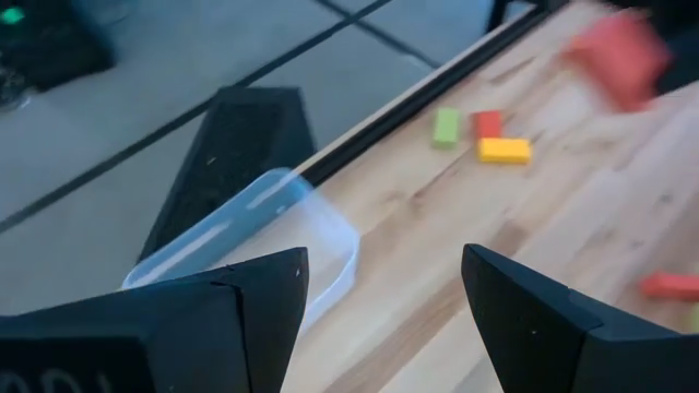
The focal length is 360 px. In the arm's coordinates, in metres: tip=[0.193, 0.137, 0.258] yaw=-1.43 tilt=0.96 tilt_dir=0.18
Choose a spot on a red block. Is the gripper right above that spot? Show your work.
Red block: pixel (618, 57)
Where the gripper would land: (383, 384)
Offset right in the image ≈ 0.162 m
Offset up in the image ≈ 0.161 m
Image right, in the arm's axes = (cos(yaw), sin(yaw)) = (cos(-1.43), sin(-1.43)) = (0.140, -0.990)
Image up, in the arm's axes = (-sin(yaw), cos(yaw)) = (0.990, 0.140)
Move = offset right · image right + offset up · image up = 0.162 · (0.140, -0.990) + 0.161 · (0.990, 0.140) = (0.182, -0.138) m
Goal = tip + move = (0.193, 0.137) + (0.182, -0.138) = (0.375, -0.001) m
Length of the move = √(0.182² + (-0.138)²) = 0.228 m
Lined up (within 0.02 m)? 0.228 ≥ 0.02, so no
